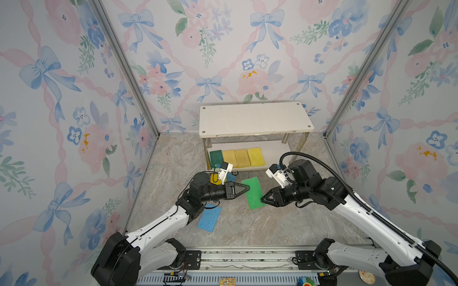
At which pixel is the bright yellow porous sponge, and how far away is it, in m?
(256, 158), 1.003 m
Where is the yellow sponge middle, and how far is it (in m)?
(242, 160), 0.990 m
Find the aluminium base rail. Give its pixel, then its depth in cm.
(248, 267), 74.2 cm
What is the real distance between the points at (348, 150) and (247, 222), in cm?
72.6
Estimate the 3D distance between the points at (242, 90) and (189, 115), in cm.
36.7
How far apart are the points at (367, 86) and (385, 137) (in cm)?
29.0
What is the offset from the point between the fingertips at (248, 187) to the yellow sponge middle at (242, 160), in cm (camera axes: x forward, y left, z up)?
28.3, 0.5, 9.3
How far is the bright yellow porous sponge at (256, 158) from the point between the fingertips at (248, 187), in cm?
32.2
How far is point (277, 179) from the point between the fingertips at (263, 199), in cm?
10.7
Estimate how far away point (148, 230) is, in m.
0.47
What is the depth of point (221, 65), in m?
0.92
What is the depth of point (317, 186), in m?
0.54
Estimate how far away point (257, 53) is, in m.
0.87
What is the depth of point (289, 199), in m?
0.60
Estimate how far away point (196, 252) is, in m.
0.77
